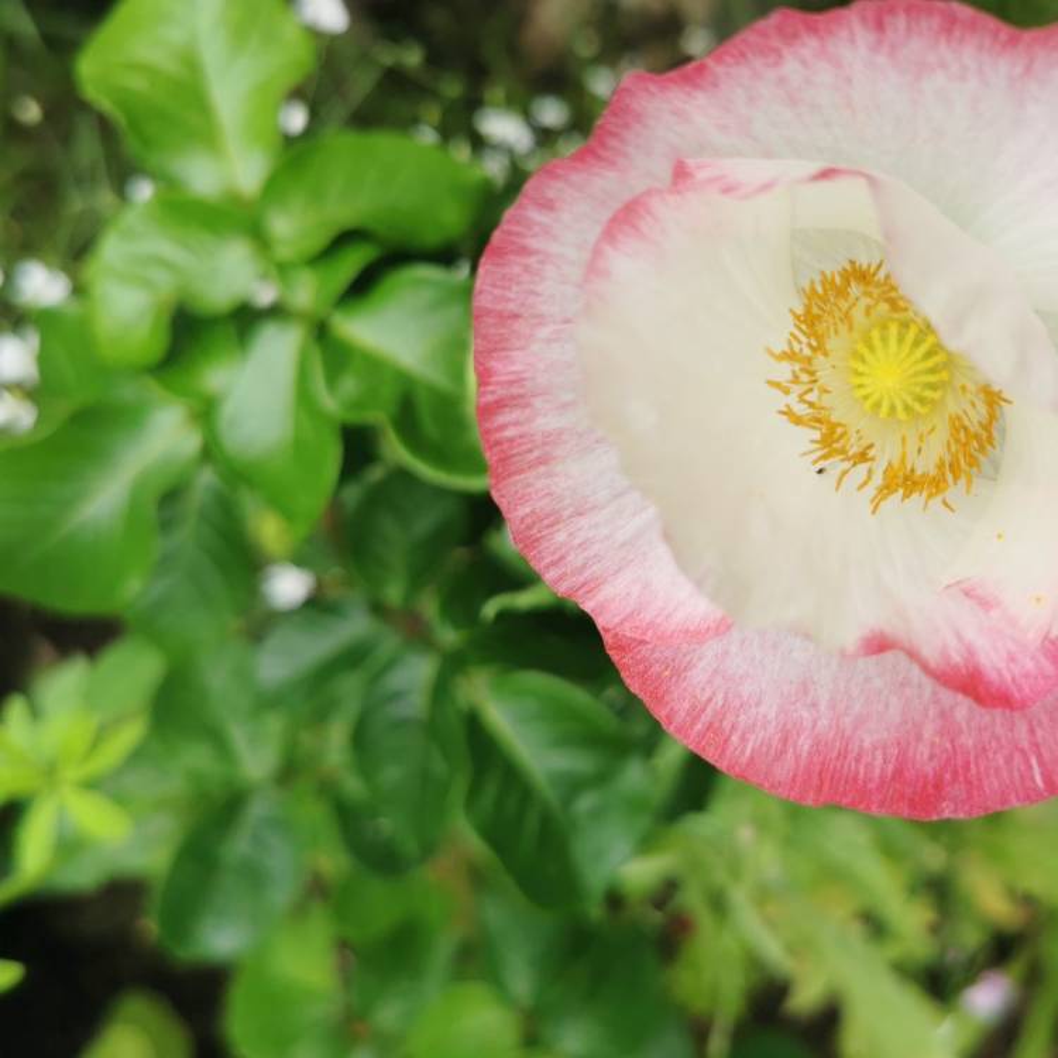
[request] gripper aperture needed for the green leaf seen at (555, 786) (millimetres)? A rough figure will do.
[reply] roughly 30 mm
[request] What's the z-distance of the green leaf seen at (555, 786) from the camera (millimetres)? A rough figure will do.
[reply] roughly 308 mm
